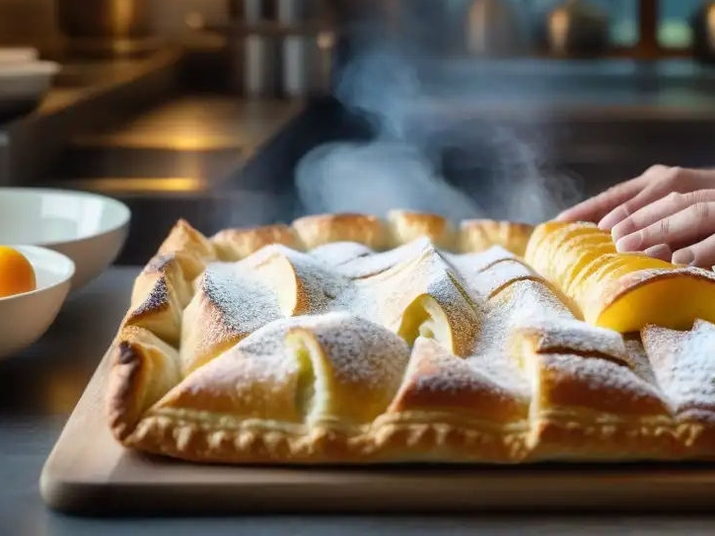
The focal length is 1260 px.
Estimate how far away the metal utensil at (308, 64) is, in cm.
414.8
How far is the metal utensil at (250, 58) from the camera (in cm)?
417.6
